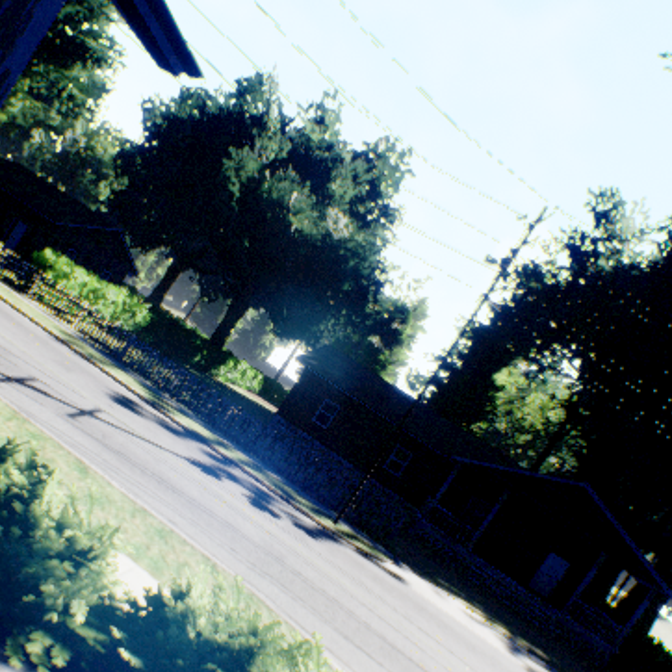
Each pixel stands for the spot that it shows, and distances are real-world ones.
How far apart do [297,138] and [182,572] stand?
41.5 meters

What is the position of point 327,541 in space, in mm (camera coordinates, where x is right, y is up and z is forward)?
(-272, -5761, 16105)

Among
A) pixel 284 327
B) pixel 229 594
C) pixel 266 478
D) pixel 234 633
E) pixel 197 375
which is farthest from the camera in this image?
pixel 284 327

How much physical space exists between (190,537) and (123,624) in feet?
14.3

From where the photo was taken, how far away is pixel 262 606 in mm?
8417

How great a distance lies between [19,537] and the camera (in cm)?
490

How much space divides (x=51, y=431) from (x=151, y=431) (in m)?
5.06

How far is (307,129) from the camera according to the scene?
49590 millimetres

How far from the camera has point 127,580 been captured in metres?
6.56

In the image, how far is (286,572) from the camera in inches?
434

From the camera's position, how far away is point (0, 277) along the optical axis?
24097 millimetres

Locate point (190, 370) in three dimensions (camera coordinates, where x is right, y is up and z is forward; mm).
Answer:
(-10303, -2497, 40632)

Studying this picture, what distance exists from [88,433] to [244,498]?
4.68 m

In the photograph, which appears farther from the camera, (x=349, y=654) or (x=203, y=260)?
(x=203, y=260)

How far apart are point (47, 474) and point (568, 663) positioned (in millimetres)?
23227

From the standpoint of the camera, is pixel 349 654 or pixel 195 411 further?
pixel 195 411

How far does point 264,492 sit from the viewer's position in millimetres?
16975

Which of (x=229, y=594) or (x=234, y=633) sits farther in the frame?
(x=229, y=594)

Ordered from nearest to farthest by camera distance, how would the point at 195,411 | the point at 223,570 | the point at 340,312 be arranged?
the point at 223,570 < the point at 195,411 < the point at 340,312

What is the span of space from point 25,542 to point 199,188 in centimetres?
4035

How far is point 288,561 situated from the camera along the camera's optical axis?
38.8 feet

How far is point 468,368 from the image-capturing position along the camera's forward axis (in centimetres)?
6274

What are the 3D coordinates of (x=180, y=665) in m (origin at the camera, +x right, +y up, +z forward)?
(-1.38, -2.93, 4.86)
